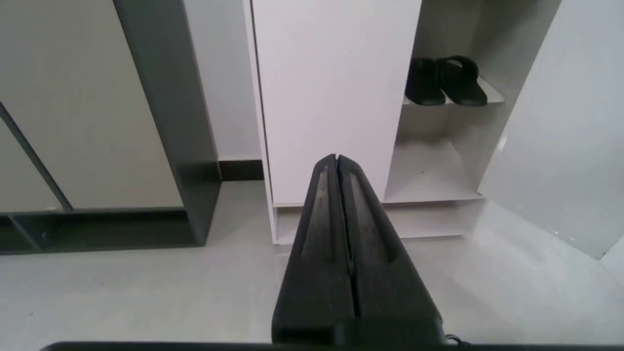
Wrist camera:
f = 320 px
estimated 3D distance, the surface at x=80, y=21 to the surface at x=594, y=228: 84.1 cm.
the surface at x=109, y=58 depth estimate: 45.9 cm.
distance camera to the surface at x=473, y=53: 71.3 cm.
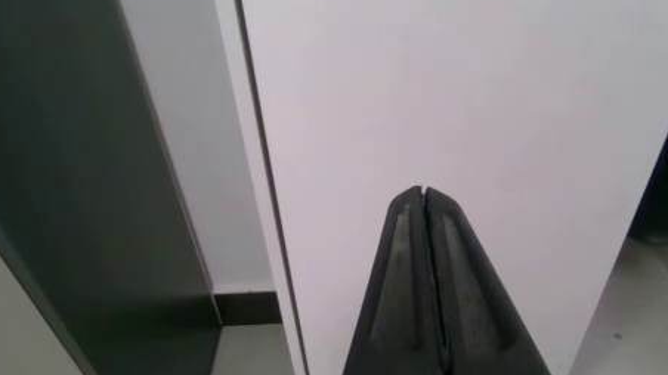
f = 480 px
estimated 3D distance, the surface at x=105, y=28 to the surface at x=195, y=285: 32.6 cm.
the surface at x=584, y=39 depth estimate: 23.2 cm.
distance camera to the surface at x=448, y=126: 26.4 cm.
